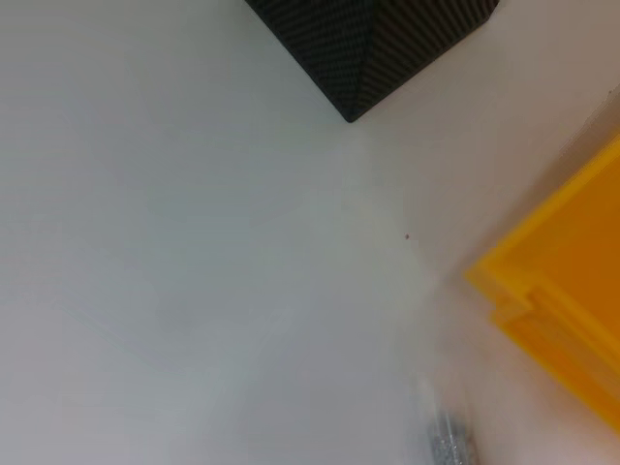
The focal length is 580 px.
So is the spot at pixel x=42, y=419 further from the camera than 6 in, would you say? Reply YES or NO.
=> YES.
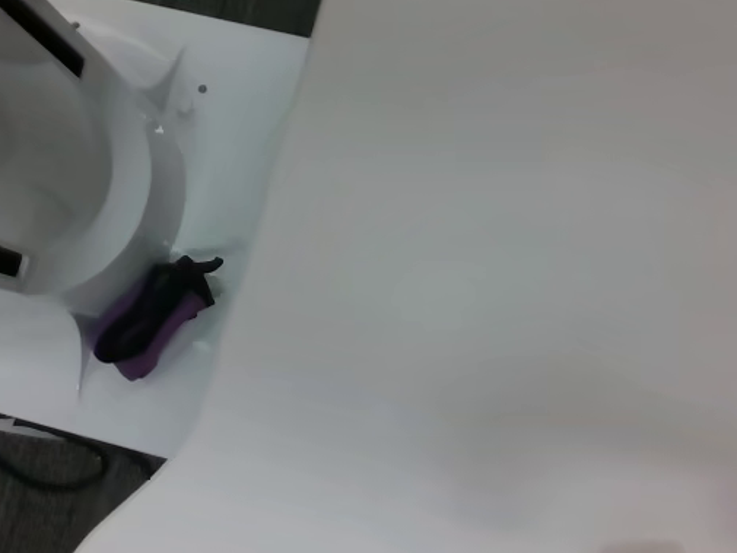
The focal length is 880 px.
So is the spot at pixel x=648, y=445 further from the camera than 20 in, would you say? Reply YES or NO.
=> NO.
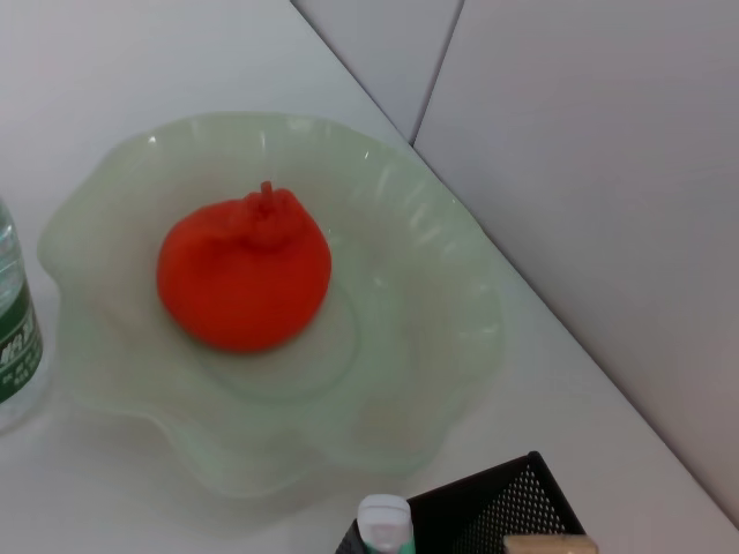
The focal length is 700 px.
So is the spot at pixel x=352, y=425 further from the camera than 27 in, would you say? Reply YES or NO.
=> NO.
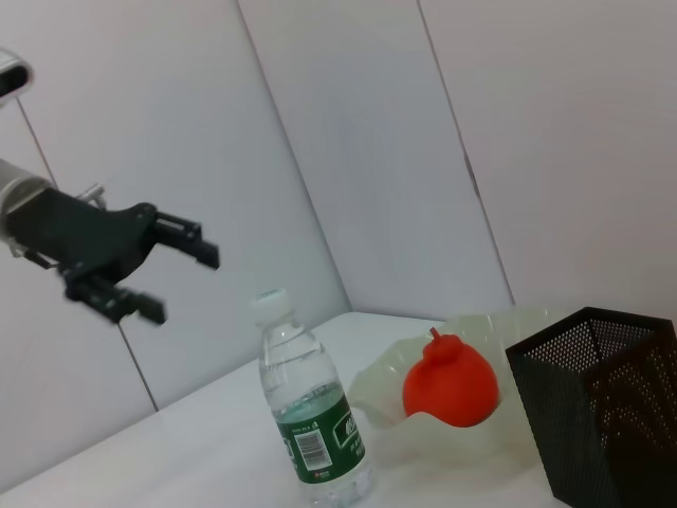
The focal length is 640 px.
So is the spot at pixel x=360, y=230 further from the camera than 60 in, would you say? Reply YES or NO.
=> NO.
